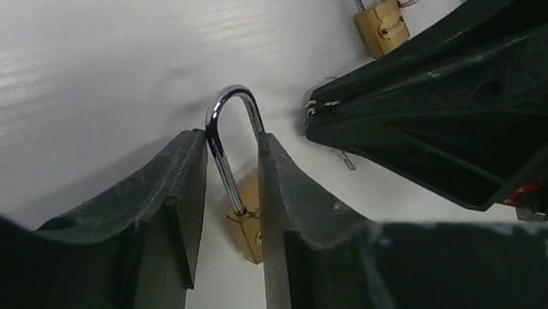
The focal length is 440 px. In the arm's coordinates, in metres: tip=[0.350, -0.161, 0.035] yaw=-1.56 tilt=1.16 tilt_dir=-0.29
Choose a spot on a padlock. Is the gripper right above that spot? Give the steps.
Padlock: at (246, 232)
Where the gripper would land: (189, 142)
Offset right in the image ≈ 0.023 m
Offset up in the image ≈ -0.034 m
Image right, in the arm's axes = (cos(yaw), sin(yaw)) = (cos(-1.56), sin(-1.56)) = (0.011, -1.000)
Image up, in the arm's axes = (-sin(yaw), cos(yaw)) = (1.000, 0.011)
Move = offset right · image right + offset up · image up = 0.023 · (0.011, -1.000) + (-0.034) · (1.000, 0.011) = (-0.034, -0.023) m
New position = tip + move = (0.350, -0.161) + (-0.034, -0.023) = (0.316, -0.184) m
Length of the move = √((-0.034)² + (-0.023)²) = 0.041 m
Lined up (within 0.02 m)? 0.041 ≥ 0.02, so no
